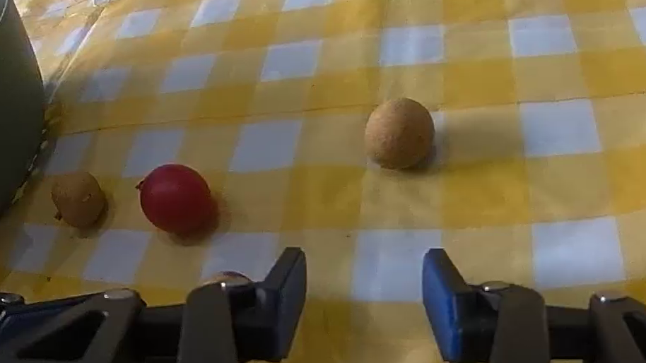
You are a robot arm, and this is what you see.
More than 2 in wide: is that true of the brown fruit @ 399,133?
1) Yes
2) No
2) No
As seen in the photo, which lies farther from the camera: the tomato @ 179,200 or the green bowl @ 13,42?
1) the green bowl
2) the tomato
1) the green bowl
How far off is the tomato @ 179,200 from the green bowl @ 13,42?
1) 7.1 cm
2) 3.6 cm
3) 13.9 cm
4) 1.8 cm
3) 13.9 cm
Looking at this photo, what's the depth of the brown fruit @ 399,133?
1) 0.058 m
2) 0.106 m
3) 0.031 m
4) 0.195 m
4) 0.195 m
